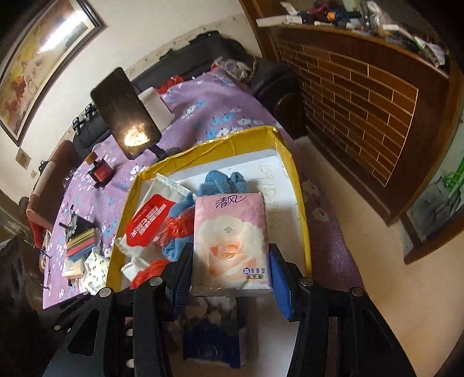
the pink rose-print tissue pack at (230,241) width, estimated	5 centimeters
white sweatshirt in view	no
